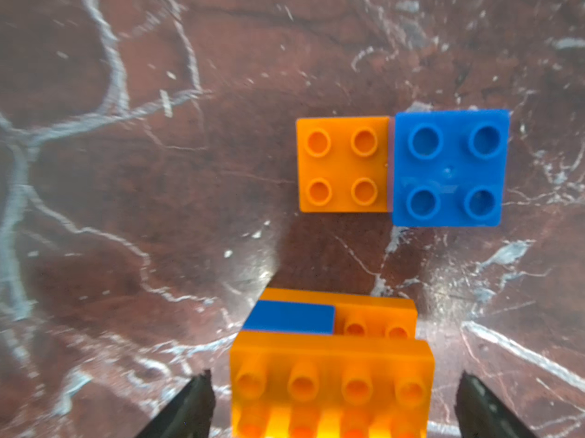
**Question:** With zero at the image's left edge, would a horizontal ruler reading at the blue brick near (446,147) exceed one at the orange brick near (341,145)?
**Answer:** Yes

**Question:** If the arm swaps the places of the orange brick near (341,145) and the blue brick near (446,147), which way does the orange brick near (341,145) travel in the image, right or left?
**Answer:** Right

